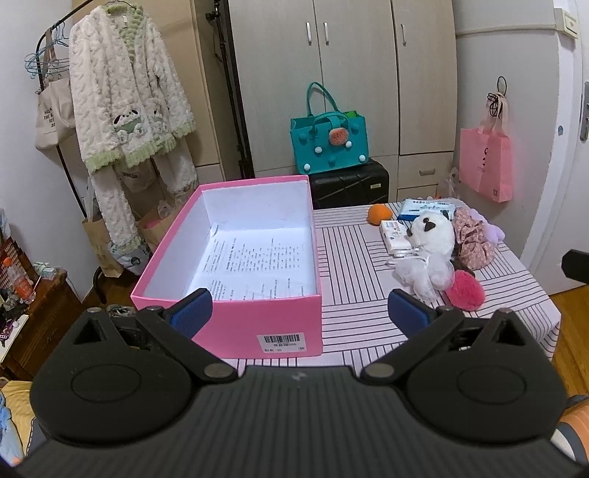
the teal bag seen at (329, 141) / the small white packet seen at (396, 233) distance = 65 centimetres
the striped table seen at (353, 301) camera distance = 37 centimetres
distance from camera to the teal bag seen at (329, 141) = 101 centimetres
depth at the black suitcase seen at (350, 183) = 105 centimetres
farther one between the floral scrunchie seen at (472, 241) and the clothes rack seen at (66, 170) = the clothes rack
